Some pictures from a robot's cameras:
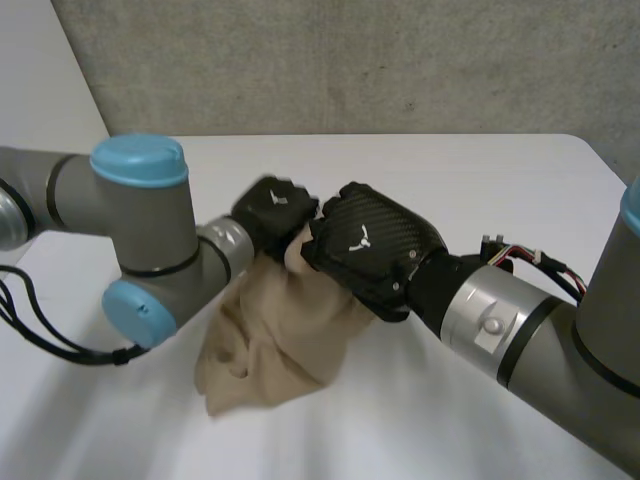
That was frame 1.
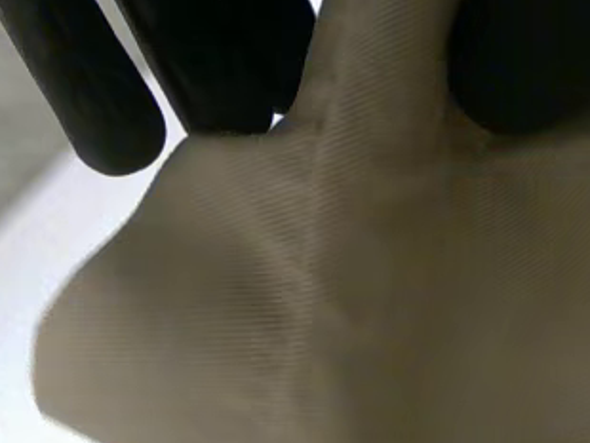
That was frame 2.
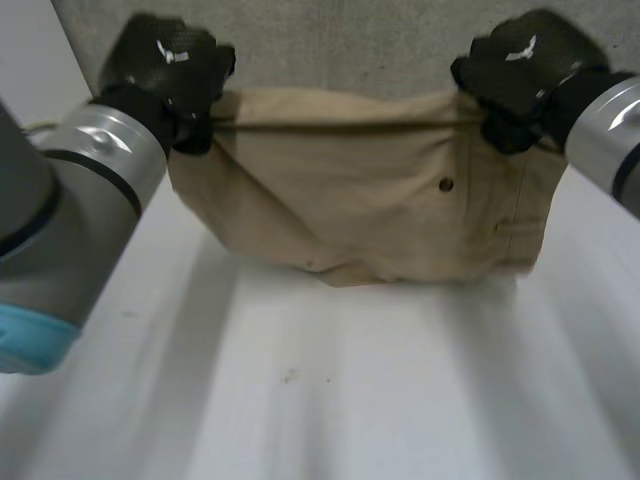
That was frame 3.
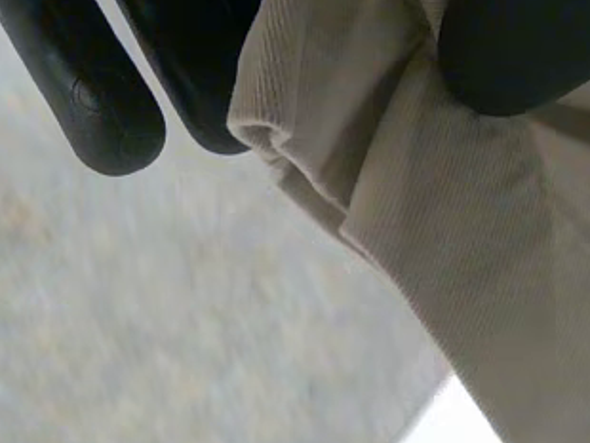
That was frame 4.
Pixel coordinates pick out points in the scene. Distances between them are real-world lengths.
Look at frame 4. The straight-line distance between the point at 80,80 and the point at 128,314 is 0.57 m.
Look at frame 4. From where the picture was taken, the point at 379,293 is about 0.71 m away.
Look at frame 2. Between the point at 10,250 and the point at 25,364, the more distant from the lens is the point at 10,250.
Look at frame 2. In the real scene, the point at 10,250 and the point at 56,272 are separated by 0.07 m, point to point.
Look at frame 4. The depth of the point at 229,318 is 0.69 m.
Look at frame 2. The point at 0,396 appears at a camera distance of 0.44 m.
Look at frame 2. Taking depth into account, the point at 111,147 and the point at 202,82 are 0.02 m apart.
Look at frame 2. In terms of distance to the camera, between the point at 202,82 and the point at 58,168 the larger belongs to the point at 58,168.
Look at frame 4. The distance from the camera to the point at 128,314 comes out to 0.67 m.
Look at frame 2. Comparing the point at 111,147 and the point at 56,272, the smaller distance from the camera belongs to the point at 111,147.
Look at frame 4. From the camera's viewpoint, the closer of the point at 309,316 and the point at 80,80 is the point at 80,80.
